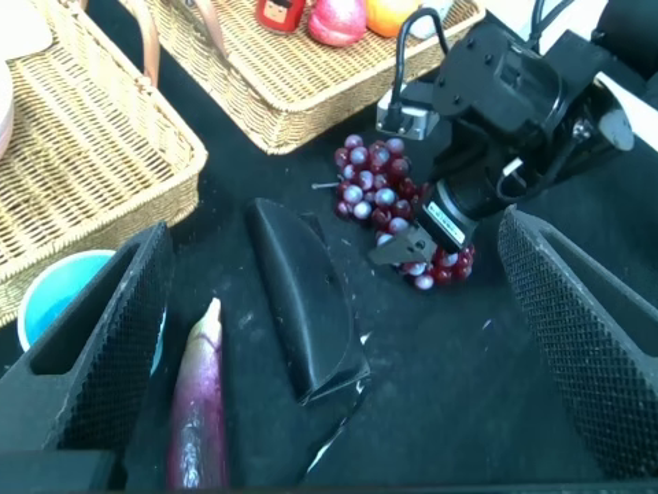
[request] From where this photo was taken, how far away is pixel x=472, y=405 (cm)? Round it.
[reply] Roughly 40 cm.
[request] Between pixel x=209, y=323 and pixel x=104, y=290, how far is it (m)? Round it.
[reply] Roughly 0.25 m.
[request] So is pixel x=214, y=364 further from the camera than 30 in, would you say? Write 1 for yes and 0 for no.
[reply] 0
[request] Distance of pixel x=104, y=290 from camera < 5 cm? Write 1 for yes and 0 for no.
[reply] 0
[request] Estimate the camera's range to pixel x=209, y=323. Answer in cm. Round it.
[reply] Roughly 34 cm.
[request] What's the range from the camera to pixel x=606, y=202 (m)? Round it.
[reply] Roughly 0.61 m.
